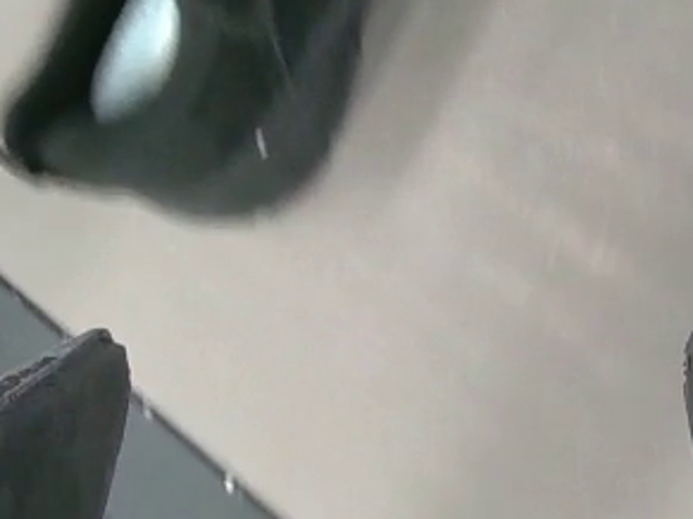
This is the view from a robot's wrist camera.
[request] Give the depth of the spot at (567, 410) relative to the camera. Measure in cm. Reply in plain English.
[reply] The spot at (567, 410) has a depth from the camera of 35.0 centimeters.
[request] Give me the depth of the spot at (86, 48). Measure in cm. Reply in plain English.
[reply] From the lens, the spot at (86, 48) is about 32.7 centimeters away.
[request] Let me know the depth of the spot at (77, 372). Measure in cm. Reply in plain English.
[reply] Along the camera's viewing axis, the spot at (77, 372) is 13.1 centimeters out.
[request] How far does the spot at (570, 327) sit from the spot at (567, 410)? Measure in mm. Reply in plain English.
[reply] The segment joining the spot at (567, 410) and the spot at (570, 327) has a length of 32 millimeters.
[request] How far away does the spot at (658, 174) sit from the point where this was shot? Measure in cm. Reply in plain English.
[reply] The camera is separated from the spot at (658, 174) by 32.2 centimeters.
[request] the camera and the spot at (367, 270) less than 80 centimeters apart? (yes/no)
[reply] Yes.
